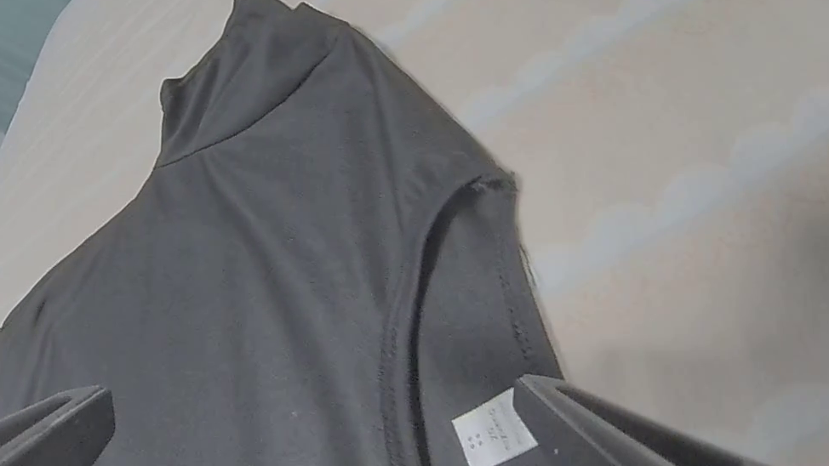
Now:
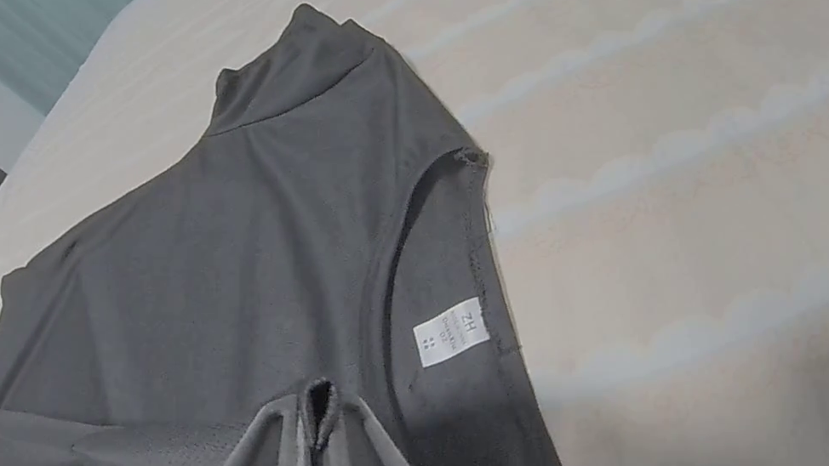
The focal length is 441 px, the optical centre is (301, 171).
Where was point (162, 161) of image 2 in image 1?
[118, 196]
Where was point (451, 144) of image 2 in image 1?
[467, 171]
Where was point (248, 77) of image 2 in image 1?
[194, 87]
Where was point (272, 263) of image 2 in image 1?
[261, 334]
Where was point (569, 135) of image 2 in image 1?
[617, 138]
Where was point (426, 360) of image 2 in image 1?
[475, 465]
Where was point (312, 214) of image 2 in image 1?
[299, 269]
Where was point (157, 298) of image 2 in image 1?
[139, 374]
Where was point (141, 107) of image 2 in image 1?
[89, 129]
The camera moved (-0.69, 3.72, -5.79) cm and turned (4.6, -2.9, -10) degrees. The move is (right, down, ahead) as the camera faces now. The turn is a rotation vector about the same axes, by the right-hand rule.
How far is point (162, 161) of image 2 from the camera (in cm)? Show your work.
Match in image 1: (118, 196)
Lens distortion: too large to triangulate
Depth by eye ~ 46.2 cm
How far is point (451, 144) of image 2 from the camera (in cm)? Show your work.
Match in image 1: (467, 171)
Lens distortion: small
Corrected for the turn = (467, 171) rotated by (-4.6, 2.9, 10) degrees = (488, 238)
Parallax in y = 238 - 144 = 94 px
Pixels from centre = 238 - 171 = 67 px
Depth = (focal length * move down - pixels from centre * move ahead) / parallax = (441 * 3.72 - 67 * (-5.79)) / 94 = (1640.52 - (-387.93)) / 94 = 2028.45 / 94 = 21.6 cm
